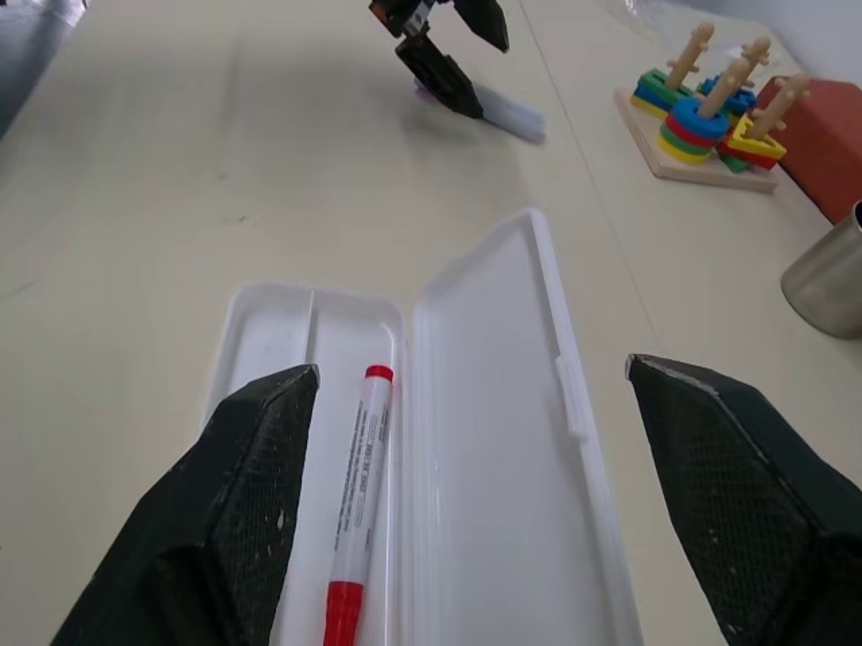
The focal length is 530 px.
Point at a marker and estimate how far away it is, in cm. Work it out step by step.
Position in the image: (357, 514)
Endpoints: (340, 503), (375, 508)
Span in pixels = sqrt((375 - 340)^2 + (508 - 503)^2) = 35 px
Real span: about 1.4 cm
Depth = focal length * real span / span in pixels = 530 * 1.4 / 35 = 21.2 cm
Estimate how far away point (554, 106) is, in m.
0.479
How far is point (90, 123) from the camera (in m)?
0.325
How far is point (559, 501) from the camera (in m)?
0.155
